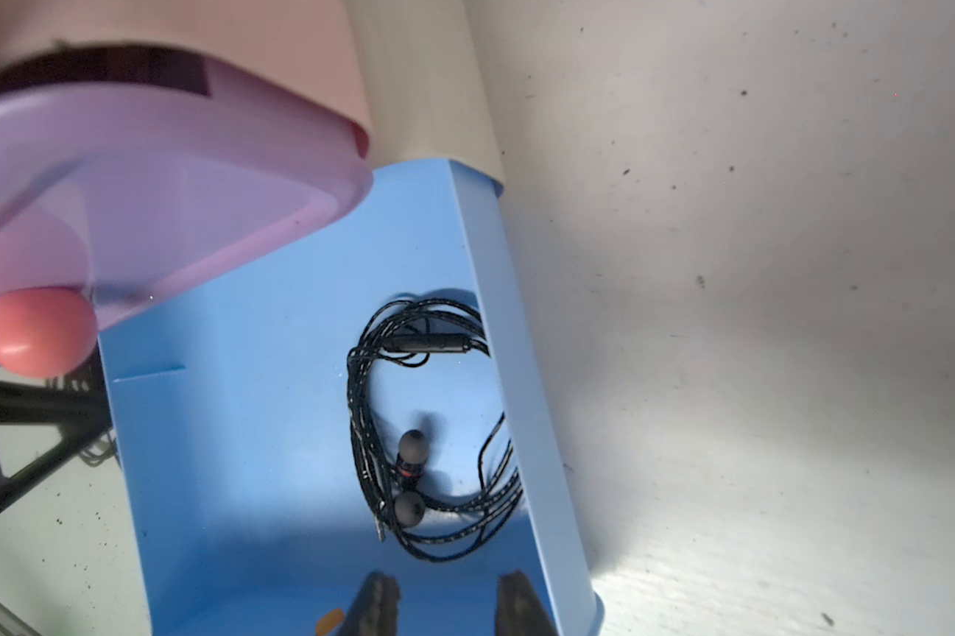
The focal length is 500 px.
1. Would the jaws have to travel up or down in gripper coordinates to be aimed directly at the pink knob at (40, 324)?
up
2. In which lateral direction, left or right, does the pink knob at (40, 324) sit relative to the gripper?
left
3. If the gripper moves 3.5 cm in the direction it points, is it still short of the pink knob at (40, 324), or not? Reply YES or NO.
YES
